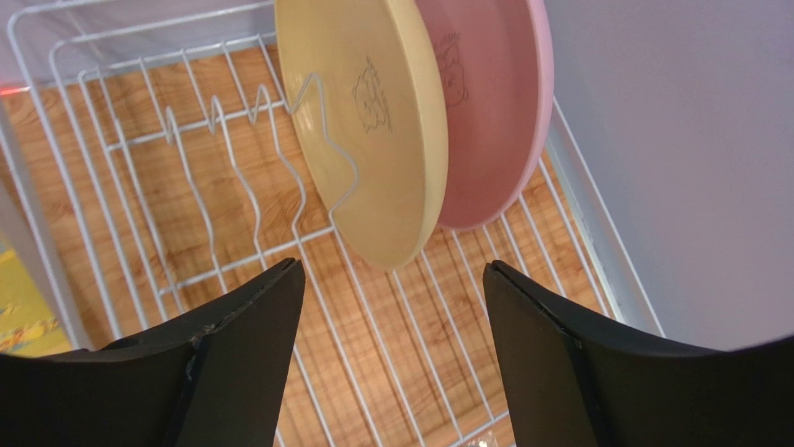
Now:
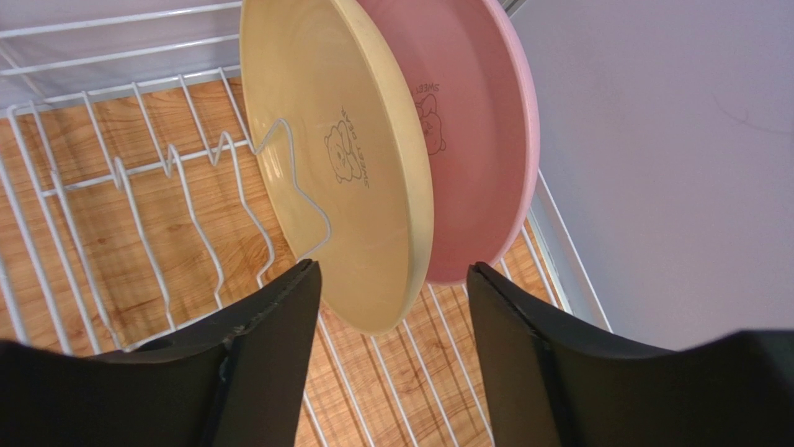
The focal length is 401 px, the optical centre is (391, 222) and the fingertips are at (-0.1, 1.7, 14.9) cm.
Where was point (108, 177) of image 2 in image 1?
[162, 134]
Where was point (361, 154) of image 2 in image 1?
[384, 98]
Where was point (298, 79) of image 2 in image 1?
[326, 33]
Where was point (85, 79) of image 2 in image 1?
[141, 48]
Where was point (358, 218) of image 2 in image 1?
[382, 160]
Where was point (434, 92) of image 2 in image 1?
[456, 41]
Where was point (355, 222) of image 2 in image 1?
[380, 165]
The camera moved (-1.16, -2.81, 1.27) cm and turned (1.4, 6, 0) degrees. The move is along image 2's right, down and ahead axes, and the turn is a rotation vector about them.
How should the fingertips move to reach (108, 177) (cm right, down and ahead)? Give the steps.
In image 1: (162, 134)
Lens distortion: small
Without the rotation = (162, 134) rotated by (-1.4, -6, 0) degrees = (104, 138)
Shift in y = 138 - 177 = -39 px
Pixels from centre = 138 - 222 = -84 px
Depth = (focal length * move down - pixels from centre * move ahead) / shift = (401 * (-2.81) - (-84) * 1.27) / (-39) = (-1126.81 - (-106.68)) / (-39) = -1020.13 / (-39) = 26.2 cm
Right of the camera ~ -18.7 cm
Down from the camera ~ -2.9 cm
From the fingertips = (right, down, depth) - fingertips = (-18.7, -2.9, 26.2) - (-0.1, 1.7, 14.9) = (-18.6, -4.6, 11.3) cm
Between the fingers? no
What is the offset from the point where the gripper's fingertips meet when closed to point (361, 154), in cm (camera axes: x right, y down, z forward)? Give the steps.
In image 1: (384, 98)
Lens distortion: small
Without the rotation = (384, 98) rotated by (-1.4, -6, 0) degrees = (342, 108)
Shift in y = 108 - 154 = -46 px
Pixels from centre = 108 - 222 = -114 px
Depth = (focal length * move down - pixels from centre * move ahead) / shift = (401 * (-2.81) - (-114) * 1.27) / (-46) = (-1126.81 - (-144.78)) / (-46) = -982.03 / (-46) = 21.3 cm
Right of the camera = (x - centre x) * depth / focal length = (361 - 391) * 21.3 / 401 = -1.6 cm
Down from the camera = (y - centre y) * depth / focal length = (154 - 222) * 21.3 / 401 = -3.6 cm
From the fingertips = (right, down, depth) - fingertips = (-1.6, -3.6, 21.3) - (-0.1, 1.7, 14.9) = (-1.5, -5.3, 6.4) cm
Between the fingers? no
